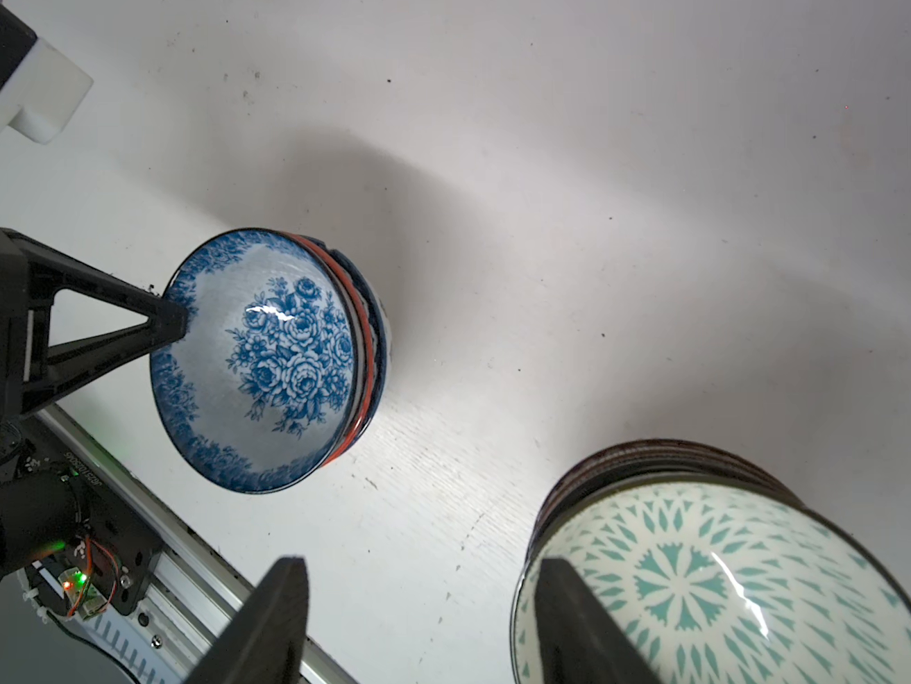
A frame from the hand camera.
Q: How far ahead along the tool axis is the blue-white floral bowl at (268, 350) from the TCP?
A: approx. 16.8 cm
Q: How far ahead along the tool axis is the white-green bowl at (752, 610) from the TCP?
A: approx. 5.0 cm
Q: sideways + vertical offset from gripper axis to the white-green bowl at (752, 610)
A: right 12.8 cm; down 8.4 cm
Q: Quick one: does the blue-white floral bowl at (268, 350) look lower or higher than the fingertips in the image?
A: higher
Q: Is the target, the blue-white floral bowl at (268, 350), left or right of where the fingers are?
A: left
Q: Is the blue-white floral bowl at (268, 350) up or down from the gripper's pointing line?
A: down
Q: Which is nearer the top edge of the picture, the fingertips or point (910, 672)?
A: the fingertips
